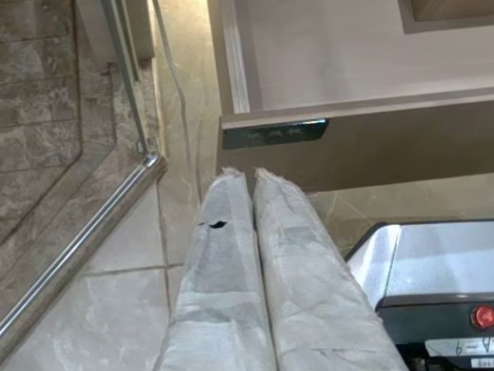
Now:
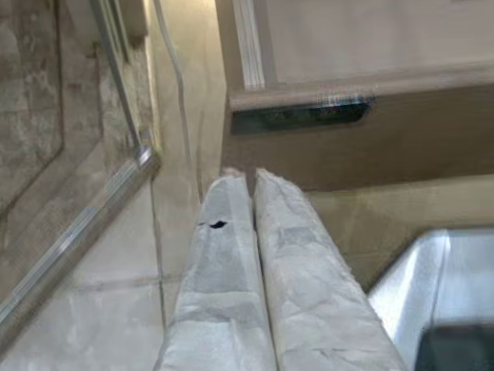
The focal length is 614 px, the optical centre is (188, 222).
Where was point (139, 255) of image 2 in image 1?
[147, 246]
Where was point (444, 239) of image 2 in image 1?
[396, 230]
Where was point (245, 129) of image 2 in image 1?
[232, 143]
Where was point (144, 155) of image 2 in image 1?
[151, 160]
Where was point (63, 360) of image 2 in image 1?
[82, 335]
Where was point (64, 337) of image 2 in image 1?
[83, 316]
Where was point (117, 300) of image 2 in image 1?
[128, 284]
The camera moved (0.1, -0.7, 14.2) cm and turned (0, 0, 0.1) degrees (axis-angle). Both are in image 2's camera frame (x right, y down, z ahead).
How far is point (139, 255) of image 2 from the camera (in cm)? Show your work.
In image 1: (147, 246)
Lens distortion: small
Without the rotation = (147, 246) rotated by (0, 0, -0.1) degrees = (147, 246)
Parallax in y = 246 - 255 = -9 px, too small to triangulate
Depth by eye ~ 83.4 cm
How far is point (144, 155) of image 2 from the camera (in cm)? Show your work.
In image 1: (151, 160)
Lens distortion: small
Without the rotation = (151, 160) rotated by (0, 0, -0.1) degrees = (151, 160)
Parallax in x = 151 - 144 = 7 px, too small to triangulate
Depth by eye ~ 83.6 cm
